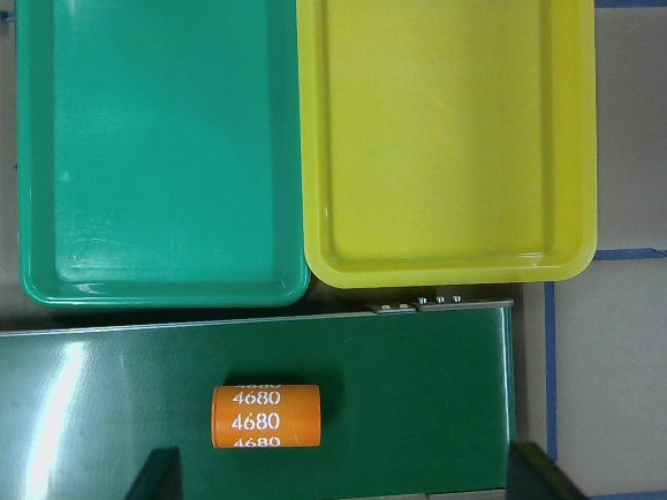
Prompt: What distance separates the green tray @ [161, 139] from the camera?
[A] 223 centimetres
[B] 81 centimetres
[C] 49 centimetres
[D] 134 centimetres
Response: C

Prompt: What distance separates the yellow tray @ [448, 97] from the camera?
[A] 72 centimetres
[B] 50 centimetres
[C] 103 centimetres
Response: B

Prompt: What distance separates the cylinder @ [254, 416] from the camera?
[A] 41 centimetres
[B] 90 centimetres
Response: A

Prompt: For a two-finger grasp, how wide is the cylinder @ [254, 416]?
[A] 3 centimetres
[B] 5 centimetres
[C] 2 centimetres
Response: B

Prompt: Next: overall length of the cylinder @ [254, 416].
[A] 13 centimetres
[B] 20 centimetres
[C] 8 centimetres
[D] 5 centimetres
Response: C

